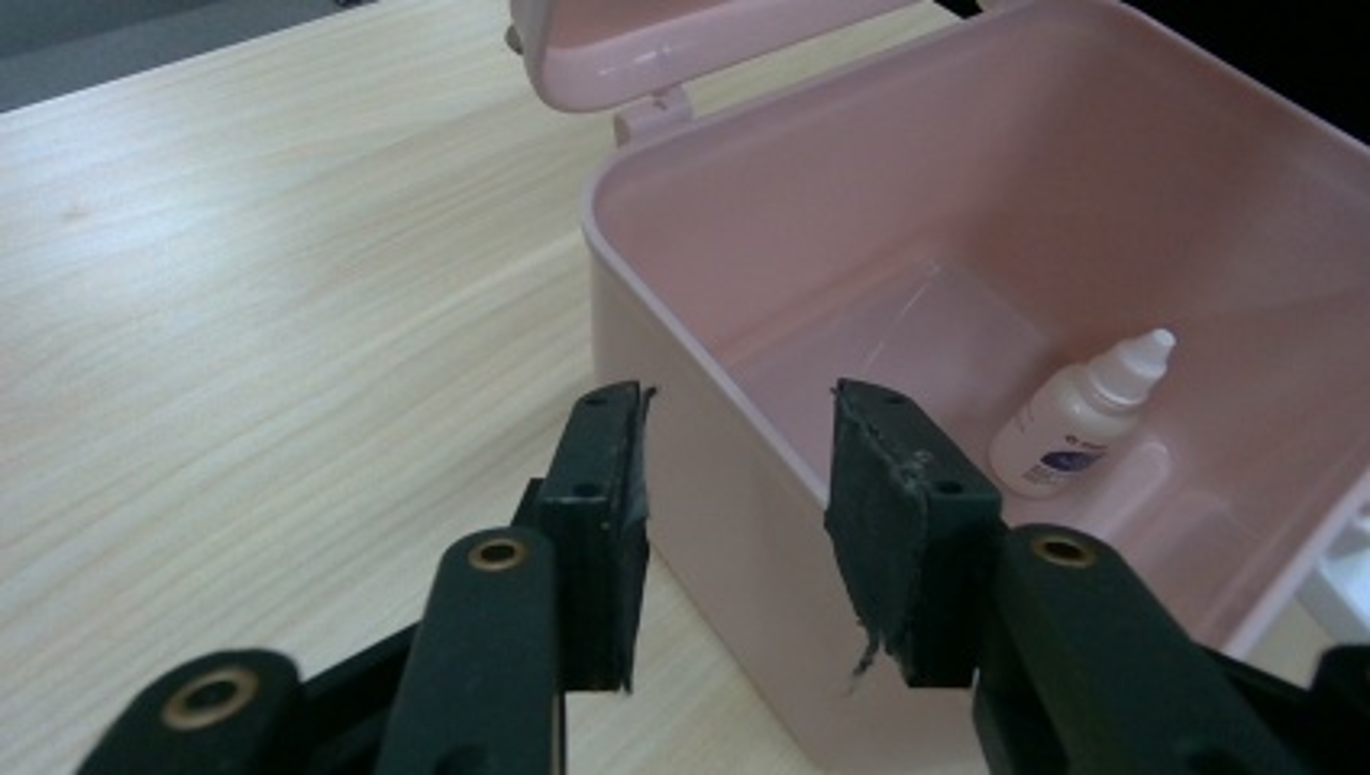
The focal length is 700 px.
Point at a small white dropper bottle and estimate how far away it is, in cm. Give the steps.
Position in the image: (1077, 418)
Edges: (1053, 374), (1117, 438)
Span in pixels = √((1117 − 1053)² + (438 − 374)²) = 91 px
True span ≈ 2.9 cm
Distance from the camera = focal length × true span ÷ span in pixels = 700 × 2.9 ÷ 91 = 22.3 cm
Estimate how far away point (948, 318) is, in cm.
31.8
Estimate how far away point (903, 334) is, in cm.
31.0
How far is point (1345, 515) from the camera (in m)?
0.136
